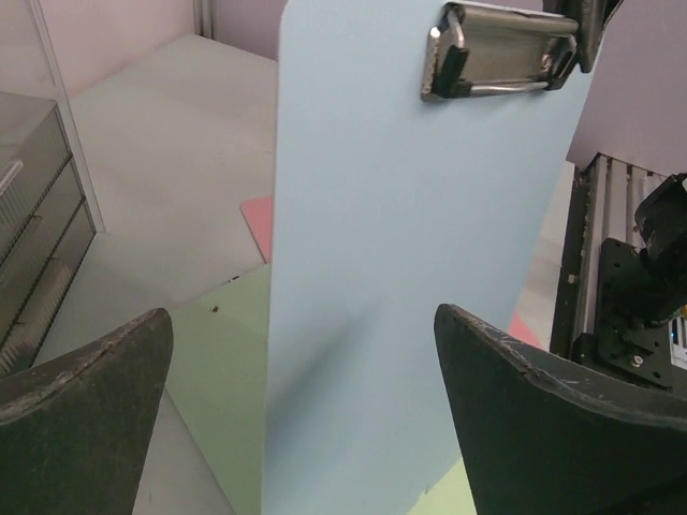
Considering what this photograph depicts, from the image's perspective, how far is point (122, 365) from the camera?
106 millimetres

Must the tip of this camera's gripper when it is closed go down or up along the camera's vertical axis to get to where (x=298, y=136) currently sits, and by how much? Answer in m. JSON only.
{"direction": "up", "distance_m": 0.050}

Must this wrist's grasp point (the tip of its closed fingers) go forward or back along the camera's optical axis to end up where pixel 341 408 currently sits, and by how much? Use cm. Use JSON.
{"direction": "forward", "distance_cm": 4.8}

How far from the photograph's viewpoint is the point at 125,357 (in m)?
0.108

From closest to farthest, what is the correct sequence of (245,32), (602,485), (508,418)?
(602,485), (508,418), (245,32)

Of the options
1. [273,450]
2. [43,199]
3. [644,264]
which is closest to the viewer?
[273,450]

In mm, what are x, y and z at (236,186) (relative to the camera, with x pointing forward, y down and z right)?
(565, -89, -134)

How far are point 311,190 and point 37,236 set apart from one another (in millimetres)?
324

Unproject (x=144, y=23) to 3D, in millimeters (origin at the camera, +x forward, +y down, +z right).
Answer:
(714, -378, -321)

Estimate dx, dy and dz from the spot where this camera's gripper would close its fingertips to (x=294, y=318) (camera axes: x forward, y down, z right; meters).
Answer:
(0.000, 0.001, -0.002)

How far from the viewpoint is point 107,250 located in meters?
0.464

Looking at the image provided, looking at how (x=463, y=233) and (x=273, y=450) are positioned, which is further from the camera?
(x=463, y=233)

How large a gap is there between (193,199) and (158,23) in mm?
406

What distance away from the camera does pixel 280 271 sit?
5.35 inches

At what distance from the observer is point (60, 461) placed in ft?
0.258

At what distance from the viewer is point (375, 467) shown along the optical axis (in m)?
0.255

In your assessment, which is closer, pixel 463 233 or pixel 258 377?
pixel 463 233

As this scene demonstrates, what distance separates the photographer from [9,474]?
65mm

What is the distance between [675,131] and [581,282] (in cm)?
31.6

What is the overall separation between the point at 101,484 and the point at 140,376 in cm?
2.9

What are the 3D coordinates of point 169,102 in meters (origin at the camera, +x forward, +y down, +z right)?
(0.662, -0.230, -0.259)

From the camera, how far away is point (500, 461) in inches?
4.03

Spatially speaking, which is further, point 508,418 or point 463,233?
point 463,233

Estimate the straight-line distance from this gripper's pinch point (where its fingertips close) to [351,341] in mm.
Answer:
39

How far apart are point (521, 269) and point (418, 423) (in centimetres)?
11.7

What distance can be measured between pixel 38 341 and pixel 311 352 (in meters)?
0.329

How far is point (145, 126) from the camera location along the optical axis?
2.022ft
